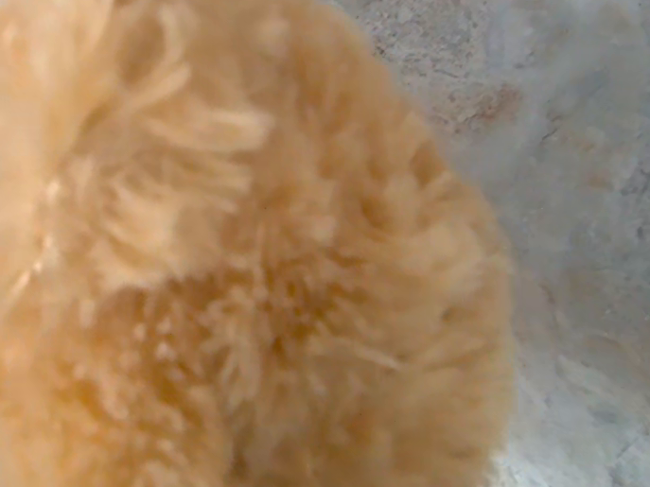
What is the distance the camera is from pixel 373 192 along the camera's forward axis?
80mm

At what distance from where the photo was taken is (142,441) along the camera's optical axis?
0.221ft

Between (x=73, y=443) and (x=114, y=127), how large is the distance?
0.03 meters

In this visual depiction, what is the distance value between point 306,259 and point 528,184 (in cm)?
16.3

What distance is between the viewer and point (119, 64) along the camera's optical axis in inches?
2.42

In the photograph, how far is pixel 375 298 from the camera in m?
0.08

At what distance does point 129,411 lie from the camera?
0.218 ft

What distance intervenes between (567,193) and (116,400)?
181 mm

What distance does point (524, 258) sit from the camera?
0.727 ft

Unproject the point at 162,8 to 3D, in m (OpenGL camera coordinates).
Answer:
(-0.017, 0.022, -0.062)

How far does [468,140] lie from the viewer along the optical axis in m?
0.23

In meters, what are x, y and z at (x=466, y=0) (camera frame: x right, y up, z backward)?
(0.045, 0.078, -0.239)

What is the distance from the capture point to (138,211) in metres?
0.06

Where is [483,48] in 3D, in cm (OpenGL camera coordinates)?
(4.8, 6.1, -23.5)

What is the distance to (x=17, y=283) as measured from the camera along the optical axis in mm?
63
